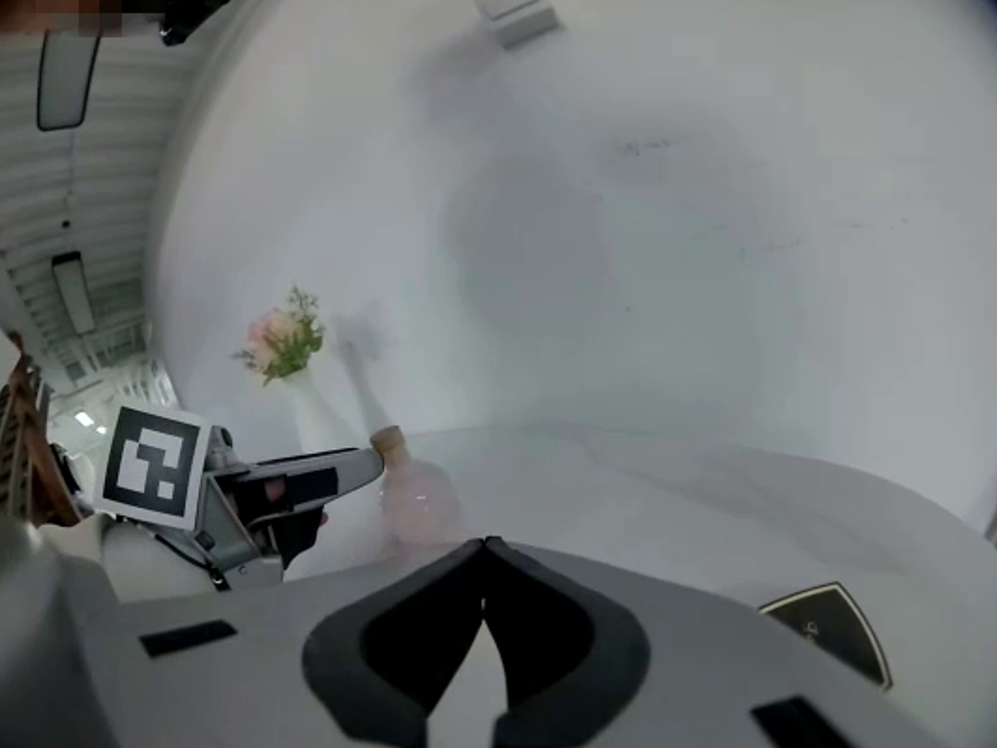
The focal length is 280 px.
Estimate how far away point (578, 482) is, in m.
0.261
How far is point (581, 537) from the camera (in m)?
0.198
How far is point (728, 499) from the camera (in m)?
0.170
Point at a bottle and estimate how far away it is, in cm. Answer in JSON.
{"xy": [420, 503], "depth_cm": 24.6}
